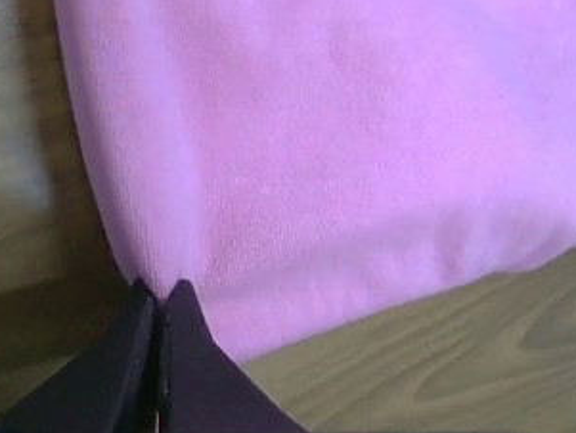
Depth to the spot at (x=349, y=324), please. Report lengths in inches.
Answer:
7.7 in
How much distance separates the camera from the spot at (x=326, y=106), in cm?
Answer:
16.2 cm
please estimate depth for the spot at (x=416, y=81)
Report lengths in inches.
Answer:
6.9 in
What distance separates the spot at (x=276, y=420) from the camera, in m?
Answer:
0.080 m
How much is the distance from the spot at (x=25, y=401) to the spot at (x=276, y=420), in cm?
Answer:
2.9 cm
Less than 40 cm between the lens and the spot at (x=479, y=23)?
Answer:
yes
